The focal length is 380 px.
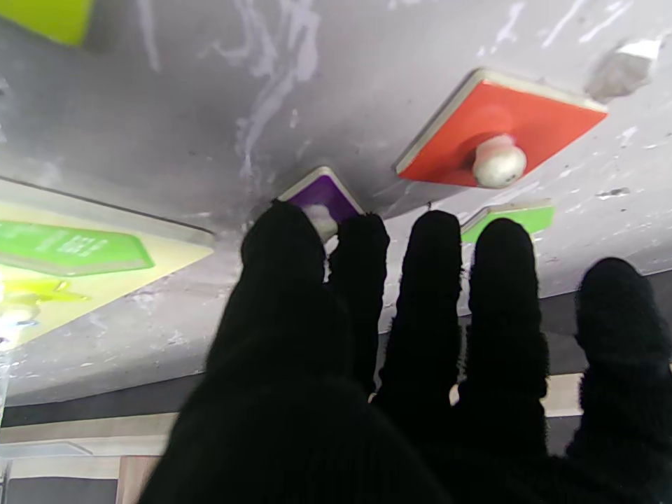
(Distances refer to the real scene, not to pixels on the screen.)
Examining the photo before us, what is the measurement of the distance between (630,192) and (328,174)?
0.128 metres

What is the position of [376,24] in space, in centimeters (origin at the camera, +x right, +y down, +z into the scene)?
(0.7, -4.0, 6.6)

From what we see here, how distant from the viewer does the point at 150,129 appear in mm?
88

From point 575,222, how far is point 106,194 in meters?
0.187

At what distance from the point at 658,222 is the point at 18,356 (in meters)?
0.450

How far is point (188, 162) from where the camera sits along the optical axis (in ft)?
0.330

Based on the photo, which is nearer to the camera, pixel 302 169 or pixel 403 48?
pixel 403 48

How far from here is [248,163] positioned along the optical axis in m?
0.103

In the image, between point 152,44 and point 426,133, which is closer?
point 152,44

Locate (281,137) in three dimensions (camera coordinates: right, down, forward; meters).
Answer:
(-0.013, -0.028, 0.094)

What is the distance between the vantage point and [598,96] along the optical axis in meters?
0.088

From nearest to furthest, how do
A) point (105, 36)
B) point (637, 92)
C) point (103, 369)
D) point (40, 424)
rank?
1. point (105, 36)
2. point (637, 92)
3. point (103, 369)
4. point (40, 424)

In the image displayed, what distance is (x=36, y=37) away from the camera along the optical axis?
0.065m

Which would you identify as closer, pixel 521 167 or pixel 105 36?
pixel 105 36

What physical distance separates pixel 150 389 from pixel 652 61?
2.249 feet

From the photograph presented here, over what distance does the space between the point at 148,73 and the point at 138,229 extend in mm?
62

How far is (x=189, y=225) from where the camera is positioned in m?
0.133

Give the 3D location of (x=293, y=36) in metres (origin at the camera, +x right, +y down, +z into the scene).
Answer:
(-0.007, -0.038, 0.068)

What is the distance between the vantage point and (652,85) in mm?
86

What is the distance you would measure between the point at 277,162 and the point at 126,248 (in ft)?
0.217

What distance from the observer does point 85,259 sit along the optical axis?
14.1 centimetres

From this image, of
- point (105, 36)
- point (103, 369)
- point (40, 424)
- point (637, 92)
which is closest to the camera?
point (105, 36)

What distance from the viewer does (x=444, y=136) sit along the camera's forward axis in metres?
0.096
